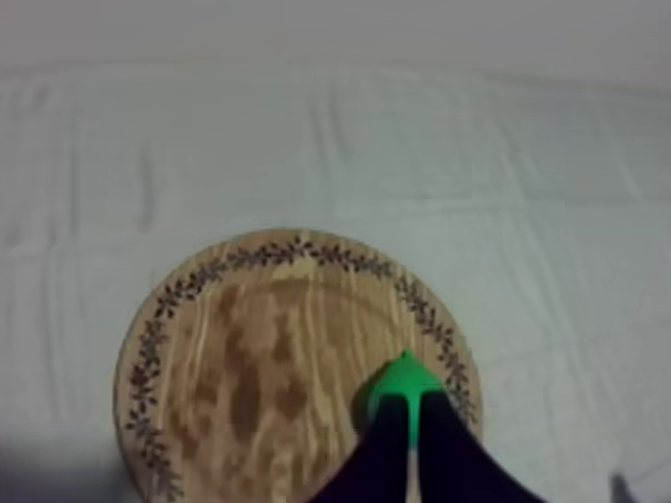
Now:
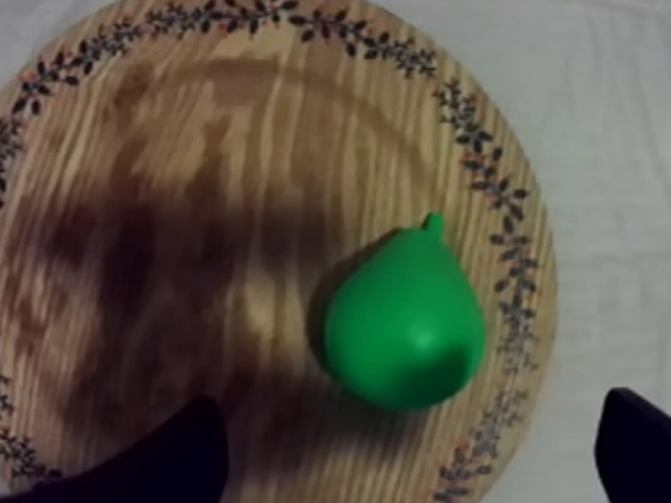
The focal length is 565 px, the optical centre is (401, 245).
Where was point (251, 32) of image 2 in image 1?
[290, 263]
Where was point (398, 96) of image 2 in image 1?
[375, 290]
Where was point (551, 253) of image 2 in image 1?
[471, 359]
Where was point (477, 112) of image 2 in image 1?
[417, 292]
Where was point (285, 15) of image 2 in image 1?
[306, 251]
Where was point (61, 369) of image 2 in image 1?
[213, 465]
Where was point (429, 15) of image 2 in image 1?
[381, 241]
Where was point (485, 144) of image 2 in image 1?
[425, 308]
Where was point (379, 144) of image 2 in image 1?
[370, 317]
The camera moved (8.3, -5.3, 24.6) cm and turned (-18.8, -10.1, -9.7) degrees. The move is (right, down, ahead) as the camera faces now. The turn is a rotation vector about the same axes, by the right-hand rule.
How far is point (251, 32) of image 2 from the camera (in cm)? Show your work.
Same point in image 1: (290, 263)
Lens distortion: too large to triangulate
Depth ≈ 28.7 cm
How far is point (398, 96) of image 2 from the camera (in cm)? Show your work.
Same point in image 1: (375, 290)
Lens distortion: small
Corrected for the turn = (375, 290) rotated by (18.8, 10.1, 9.7) degrees = (485, 105)
Disparity in x = 485 − 398 = 87 px
Pixels from centre = 485 − 401 = 84 px
Depth = (focal length × move right − pixels from centre × move ahead) ÷ disparity = (565 × 8.3 − 84 × 24.6) ÷ 87 = (4689.5 − 2066.4) ÷ 87 = 2623.1 ÷ 87 = 30.2 cm
